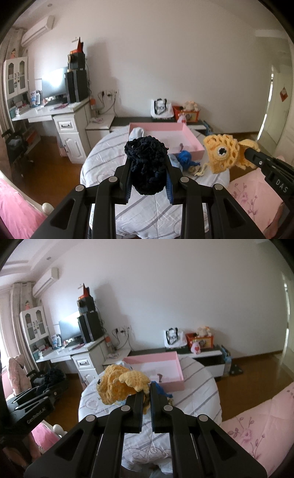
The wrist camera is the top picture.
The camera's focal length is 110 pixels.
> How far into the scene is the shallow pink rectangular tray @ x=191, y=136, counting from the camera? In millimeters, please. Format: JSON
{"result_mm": 559}
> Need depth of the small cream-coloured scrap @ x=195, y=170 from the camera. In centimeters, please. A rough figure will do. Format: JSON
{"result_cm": 38}
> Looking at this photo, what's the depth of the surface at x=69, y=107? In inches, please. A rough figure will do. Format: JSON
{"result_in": 45}
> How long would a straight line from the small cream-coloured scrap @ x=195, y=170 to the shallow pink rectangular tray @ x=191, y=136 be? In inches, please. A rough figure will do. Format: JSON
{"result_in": 9}
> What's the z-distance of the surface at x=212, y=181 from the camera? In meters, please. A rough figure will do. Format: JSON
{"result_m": 0.33}
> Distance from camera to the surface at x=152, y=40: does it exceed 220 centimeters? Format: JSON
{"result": false}
